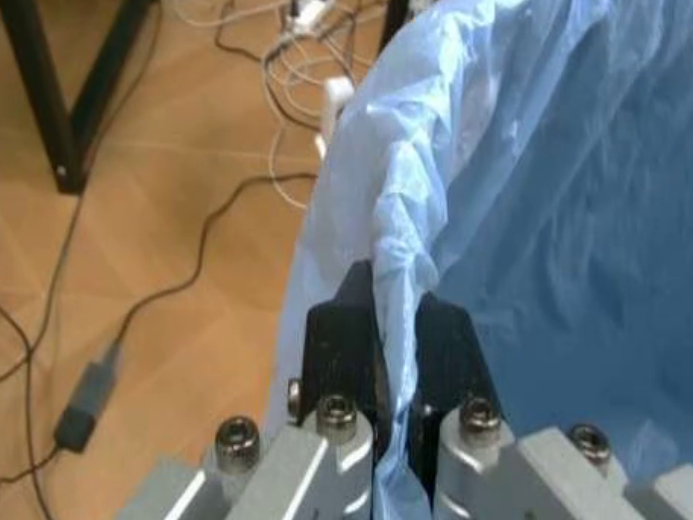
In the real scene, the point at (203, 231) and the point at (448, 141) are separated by 43 inches, point to point.
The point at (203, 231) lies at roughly 45 inches from the camera.
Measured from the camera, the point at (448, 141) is 5 inches away.
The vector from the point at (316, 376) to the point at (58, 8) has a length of 72 inches.
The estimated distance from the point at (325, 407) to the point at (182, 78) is 59 inches.
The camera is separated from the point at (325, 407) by 3 inches.
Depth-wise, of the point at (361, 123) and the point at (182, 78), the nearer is the point at (361, 123).
